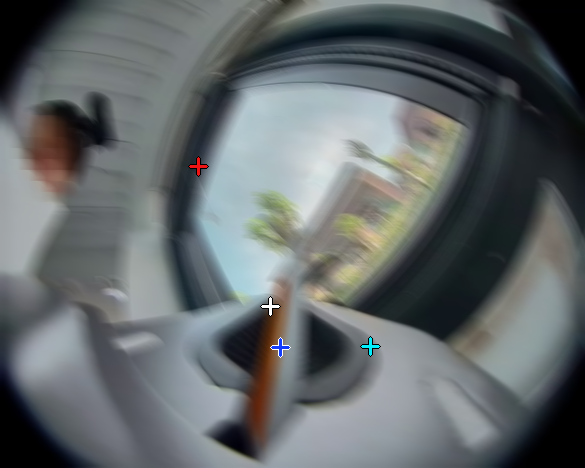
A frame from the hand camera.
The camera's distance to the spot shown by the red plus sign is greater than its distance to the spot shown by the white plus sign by 441 millimetres.
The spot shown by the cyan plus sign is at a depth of 35 millimetres.
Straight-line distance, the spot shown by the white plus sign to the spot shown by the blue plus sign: 27 millimetres.
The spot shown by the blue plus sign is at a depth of 51 millimetres.
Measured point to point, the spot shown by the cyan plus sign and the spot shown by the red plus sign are 721 millimetres apart.
